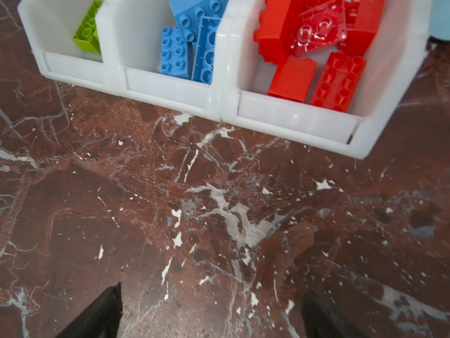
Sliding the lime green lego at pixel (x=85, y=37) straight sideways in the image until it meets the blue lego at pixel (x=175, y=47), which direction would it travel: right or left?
right
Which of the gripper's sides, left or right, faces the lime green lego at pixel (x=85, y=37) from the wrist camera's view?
left
